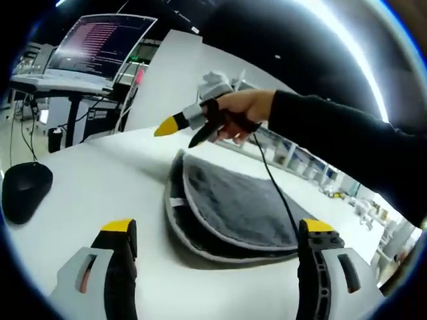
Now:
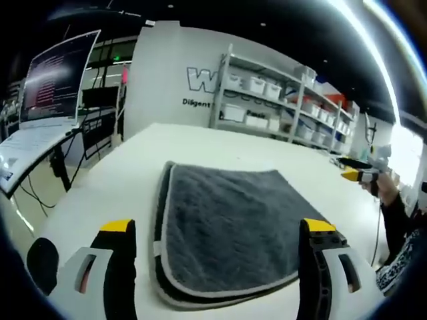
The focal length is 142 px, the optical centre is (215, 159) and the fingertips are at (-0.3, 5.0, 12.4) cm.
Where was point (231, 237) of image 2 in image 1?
[238, 209]
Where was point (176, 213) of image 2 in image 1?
[191, 183]
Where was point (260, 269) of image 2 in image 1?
[268, 235]
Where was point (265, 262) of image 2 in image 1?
[271, 232]
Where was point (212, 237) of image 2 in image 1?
[224, 204]
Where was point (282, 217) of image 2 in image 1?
[281, 209]
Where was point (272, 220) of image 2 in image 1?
[273, 208]
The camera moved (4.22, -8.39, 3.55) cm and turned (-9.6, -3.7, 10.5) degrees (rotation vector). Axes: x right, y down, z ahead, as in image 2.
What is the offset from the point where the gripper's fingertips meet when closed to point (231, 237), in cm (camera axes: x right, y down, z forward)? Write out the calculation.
Same point in image 1: (238, 209)
Lens distortion: too large to triangulate
Depth ≈ 19.3 cm
Right of the camera ≈ 2.3 cm
Down from the camera ≈ 11.8 cm
Offset = (right, down, depth) - fingertips = (2.3, 11.8, 19.3) - (-0.3, 5.0, 12.4) = (2.6, 6.8, 6.9) cm
Would the fingertips close on that exact spot? no
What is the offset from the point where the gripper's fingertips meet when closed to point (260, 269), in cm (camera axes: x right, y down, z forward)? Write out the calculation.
Same point in image 1: (268, 235)
Lens distortion: too large to triangulate
Depth ≈ 13.9 cm
Right of the camera ≈ 5.9 cm
Down from the camera ≈ 14.4 cm
Offset = (right, down, depth) - fingertips = (5.9, 14.4, 13.9) - (-0.3, 5.0, 12.4) = (6.2, 9.4, 1.5) cm
Would the fingertips close on that exact spot? no
